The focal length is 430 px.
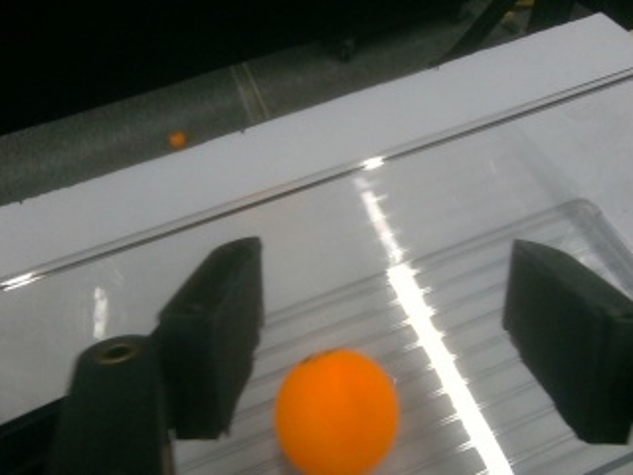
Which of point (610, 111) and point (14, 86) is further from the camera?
point (14, 86)

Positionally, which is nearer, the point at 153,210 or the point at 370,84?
the point at 153,210

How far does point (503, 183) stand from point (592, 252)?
5.1 cm

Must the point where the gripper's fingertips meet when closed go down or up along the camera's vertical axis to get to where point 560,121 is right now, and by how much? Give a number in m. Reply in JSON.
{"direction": "up", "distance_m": 0.048}

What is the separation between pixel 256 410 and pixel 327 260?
0.228ft

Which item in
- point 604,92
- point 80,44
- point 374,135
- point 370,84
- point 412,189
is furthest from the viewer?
point 370,84

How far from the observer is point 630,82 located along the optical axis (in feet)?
0.459

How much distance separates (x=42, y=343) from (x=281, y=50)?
1.256m

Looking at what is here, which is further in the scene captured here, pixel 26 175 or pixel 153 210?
pixel 26 175

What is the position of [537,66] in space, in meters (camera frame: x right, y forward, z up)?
(0.137, 0.256, 0.106)

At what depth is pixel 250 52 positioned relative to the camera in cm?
123.3

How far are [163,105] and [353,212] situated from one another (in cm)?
119.9

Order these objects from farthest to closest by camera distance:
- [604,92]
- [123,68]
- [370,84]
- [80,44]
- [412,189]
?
[370,84] → [123,68] → [80,44] → [412,189] → [604,92]

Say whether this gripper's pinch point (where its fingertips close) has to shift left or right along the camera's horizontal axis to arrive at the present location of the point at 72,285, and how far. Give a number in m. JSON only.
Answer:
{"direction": "left", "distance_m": 0.090}

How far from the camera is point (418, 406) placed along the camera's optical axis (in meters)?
0.159

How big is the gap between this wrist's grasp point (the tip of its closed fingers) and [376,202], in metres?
0.102

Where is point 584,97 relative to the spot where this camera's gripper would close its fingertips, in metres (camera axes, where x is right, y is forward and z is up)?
(0.074, 0.027, 0.054)

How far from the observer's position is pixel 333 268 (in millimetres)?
194

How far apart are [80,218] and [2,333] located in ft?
0.339

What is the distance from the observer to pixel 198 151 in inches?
9.87

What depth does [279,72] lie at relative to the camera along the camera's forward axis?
1.288m

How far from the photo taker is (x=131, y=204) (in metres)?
0.234

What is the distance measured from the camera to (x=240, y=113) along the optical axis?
121.8 centimetres

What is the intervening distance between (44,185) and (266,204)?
1.251 m

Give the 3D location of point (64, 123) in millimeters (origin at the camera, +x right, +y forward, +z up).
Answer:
(-716, 1270, 325)

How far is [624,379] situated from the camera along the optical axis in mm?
66

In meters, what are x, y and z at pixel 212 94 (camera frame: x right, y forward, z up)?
(-0.298, 1.264, 0.415)
